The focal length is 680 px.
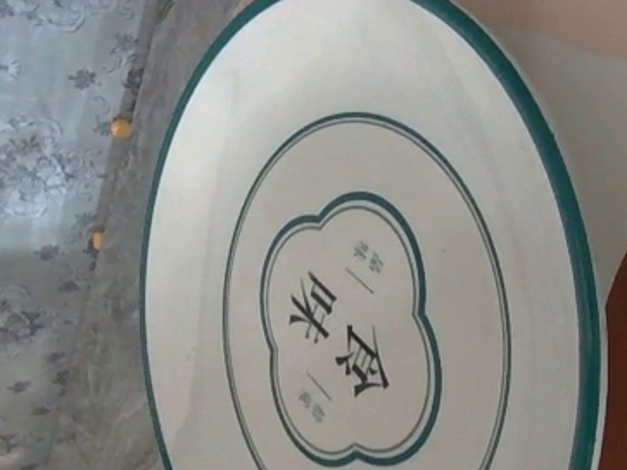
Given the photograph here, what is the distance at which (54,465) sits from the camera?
1.576 ft

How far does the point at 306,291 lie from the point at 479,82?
0.096m

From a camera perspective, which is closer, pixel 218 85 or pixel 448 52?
pixel 448 52

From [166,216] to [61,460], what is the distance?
0.946 ft

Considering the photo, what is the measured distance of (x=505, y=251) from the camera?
15.4cm

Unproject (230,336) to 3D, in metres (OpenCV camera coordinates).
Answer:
(-0.031, 0.038, 0.255)

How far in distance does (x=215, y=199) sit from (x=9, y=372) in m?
0.303

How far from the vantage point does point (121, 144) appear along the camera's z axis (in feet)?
1.377

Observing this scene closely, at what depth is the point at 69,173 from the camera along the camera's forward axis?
423mm

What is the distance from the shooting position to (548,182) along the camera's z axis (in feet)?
0.440

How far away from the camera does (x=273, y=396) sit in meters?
0.235

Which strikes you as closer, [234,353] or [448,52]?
[448,52]

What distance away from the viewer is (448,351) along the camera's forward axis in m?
0.171

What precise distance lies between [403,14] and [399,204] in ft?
0.162

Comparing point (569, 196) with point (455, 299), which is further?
point (455, 299)

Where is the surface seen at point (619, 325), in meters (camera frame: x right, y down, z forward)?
(0.066, 0.019, 0.140)

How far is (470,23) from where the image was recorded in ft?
0.489
